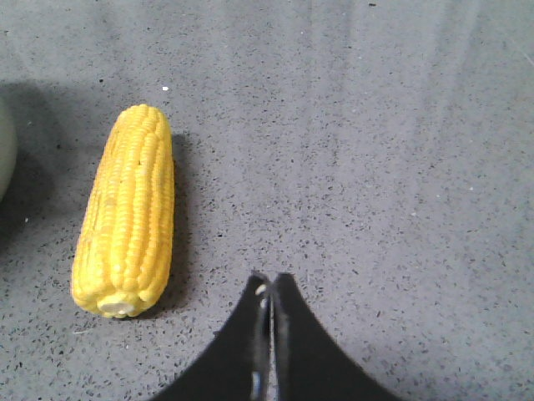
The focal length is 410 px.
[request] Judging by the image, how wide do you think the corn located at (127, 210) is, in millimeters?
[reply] About 51 millimeters.
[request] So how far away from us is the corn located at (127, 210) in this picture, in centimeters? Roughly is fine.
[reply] About 23 centimeters.
